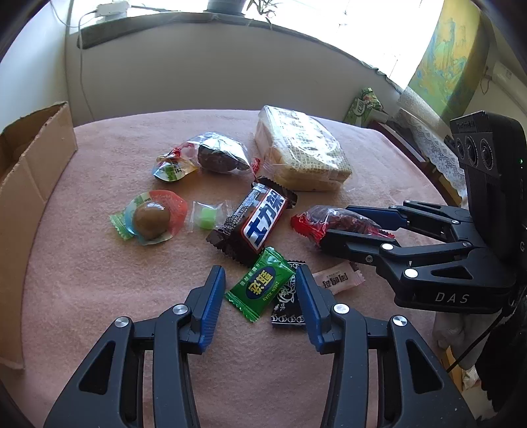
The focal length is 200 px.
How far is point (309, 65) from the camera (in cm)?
59.1
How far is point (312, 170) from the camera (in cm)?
17.2
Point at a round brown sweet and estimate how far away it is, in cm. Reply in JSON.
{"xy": [151, 219], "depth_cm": 12.1}
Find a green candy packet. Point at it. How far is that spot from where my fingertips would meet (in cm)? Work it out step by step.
Where the fingertips would meet: at (259, 271), depth: about 13.1 cm
Green candy packet: at (260, 284), depth: about 11.7 cm
Forward = object depth - fingertip depth = 11.7 - 13.1 = -1.4 cm
Right of the fingertips: about 0.1 cm
Down from the fingertips: about 0.4 cm
Distance = sqrt(forward^2 + right^2 + down^2) = sqrt((-1.4)^2 + 0.1^2 + 0.4^2) = 1.5 cm
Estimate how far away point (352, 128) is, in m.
0.367
